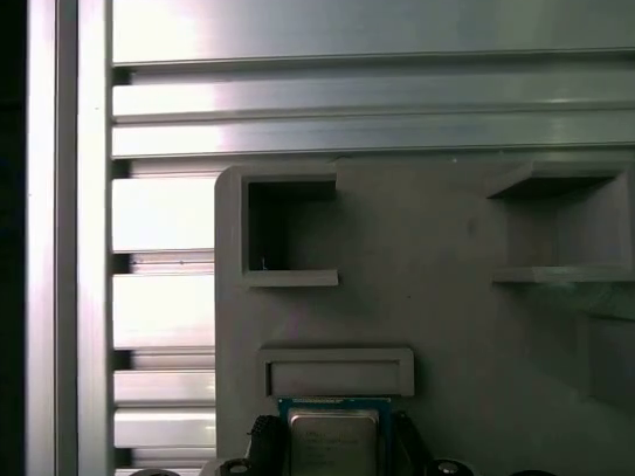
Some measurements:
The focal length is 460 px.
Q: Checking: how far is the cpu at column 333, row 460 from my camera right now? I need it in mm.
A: 140 millimetres.
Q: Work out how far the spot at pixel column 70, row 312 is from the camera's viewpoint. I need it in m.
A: 0.191 metres.
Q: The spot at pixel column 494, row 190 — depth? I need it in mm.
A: 177 millimetres.
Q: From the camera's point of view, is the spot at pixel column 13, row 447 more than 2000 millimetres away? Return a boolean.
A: False
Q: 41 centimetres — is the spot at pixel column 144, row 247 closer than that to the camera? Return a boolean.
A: True
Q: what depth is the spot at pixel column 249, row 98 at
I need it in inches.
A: 7.7 inches.
